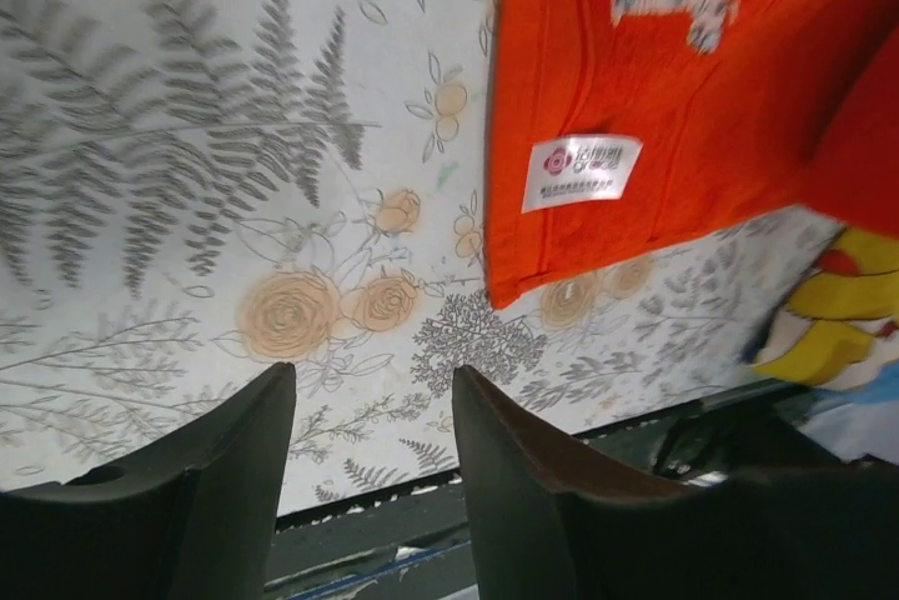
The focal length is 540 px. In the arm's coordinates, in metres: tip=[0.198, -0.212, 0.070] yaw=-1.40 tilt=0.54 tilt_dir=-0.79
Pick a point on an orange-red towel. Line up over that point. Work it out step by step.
Orange-red towel: at (723, 86)
Spot straight below the gripper: (298, 274)
Error right in the image ≈ 0.201 m
Error up in the image ≈ 0.051 m
Image right, in the arm's axes = (cos(yaw), sin(yaw)) = (cos(-1.40), sin(-1.40)) = (0.170, -0.985)
Image up, in the arm's axes = (-sin(yaw), cos(yaw)) = (0.985, 0.170)
Move = error right × image right + error up × image up = 0.201 × (0.170, -0.985) + 0.051 × (0.985, 0.170) = (0.084, -0.189) m
Target = tip + move = (0.198, -0.212) + (0.084, -0.189) = (0.282, -0.401) m
Length of the move = √(0.084² + (-0.189)²) = 0.207 m
Lined up already (within 0.02 m)? 0.207 ≥ 0.02, so no
